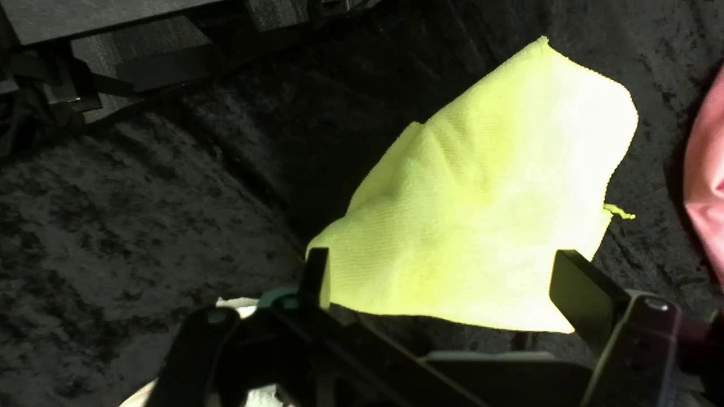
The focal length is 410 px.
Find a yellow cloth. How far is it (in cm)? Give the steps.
Position in the image: (481, 193)
Endpoints: (423, 315), (580, 66)
Apparent size = √((580 − 423)² + (315 − 66)²) = 294 px
Real size ≈ 17.0 cm
Depth = focal length × real size ÷ apparent size = 410 × 17.0 ÷ 294 = 23.7 cm
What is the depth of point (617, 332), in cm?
9.5
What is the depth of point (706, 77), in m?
0.266
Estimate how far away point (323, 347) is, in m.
0.090
